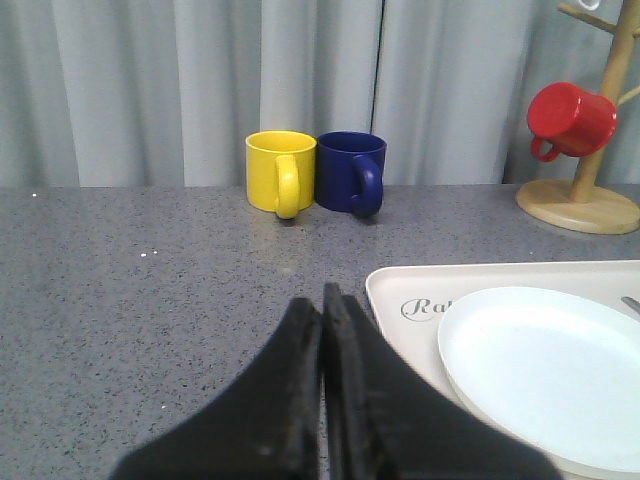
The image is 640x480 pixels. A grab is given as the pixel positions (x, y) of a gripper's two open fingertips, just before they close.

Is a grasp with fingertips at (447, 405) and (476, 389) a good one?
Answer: Yes

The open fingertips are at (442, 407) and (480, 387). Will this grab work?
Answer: Yes

